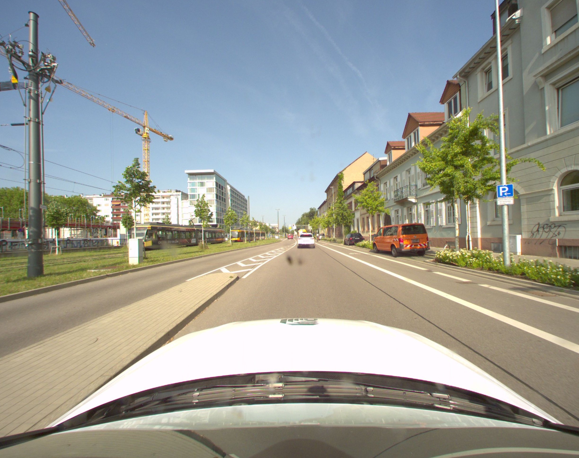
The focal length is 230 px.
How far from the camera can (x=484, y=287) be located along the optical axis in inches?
247

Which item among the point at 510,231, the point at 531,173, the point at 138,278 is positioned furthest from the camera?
the point at 510,231

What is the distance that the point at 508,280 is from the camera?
666 centimetres

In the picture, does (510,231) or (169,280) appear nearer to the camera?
(169,280)

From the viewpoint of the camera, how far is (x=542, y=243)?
986 centimetres

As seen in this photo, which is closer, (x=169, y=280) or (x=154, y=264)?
(x=169, y=280)

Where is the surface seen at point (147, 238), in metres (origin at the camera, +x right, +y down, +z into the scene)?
(-17.61, 1.15, 28.92)

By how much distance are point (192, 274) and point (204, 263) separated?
3954 millimetres

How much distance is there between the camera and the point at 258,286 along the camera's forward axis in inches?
270

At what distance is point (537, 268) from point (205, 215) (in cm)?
2325

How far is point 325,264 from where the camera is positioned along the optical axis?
37.6 feet

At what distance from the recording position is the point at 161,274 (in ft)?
30.2

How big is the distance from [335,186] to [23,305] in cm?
5780

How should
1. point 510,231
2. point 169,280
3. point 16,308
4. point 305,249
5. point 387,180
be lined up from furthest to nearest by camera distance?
point 387,180 > point 305,249 > point 510,231 > point 169,280 > point 16,308

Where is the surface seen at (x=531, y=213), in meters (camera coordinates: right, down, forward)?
(11.21, -0.72, 10.32)

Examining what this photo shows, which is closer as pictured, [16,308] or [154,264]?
[16,308]

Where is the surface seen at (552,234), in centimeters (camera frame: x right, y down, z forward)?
(1123, 22, 947)

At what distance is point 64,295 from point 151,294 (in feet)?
7.70

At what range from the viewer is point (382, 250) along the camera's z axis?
15.7 metres

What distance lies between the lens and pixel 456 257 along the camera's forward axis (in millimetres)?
9261

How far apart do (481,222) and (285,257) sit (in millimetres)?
12278

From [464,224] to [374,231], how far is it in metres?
17.3

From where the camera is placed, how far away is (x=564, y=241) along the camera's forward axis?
902 cm
